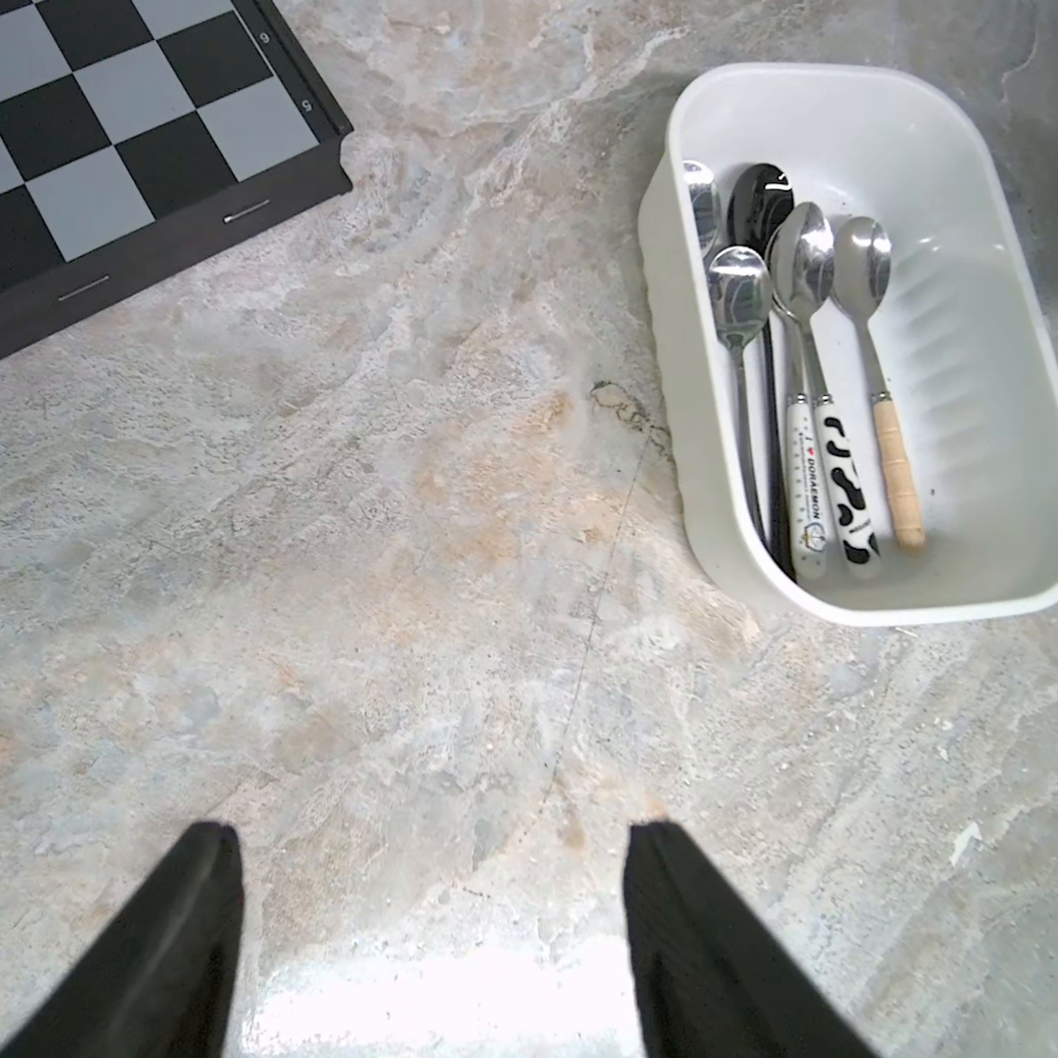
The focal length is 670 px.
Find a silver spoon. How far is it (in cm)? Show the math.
Pixel: (863, 248)
Opposite edges: (855, 217), (890, 516)
Span in the image = √((890 - 855)² + (516 - 217)²) = 301 px
True span ≈ 15.2 cm
Depth = focal length × true span / span in the image = 670 × 15.2 / 301 = 33.8 cm
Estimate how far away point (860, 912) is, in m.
0.291
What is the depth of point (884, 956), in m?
0.288
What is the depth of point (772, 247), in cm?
36.2
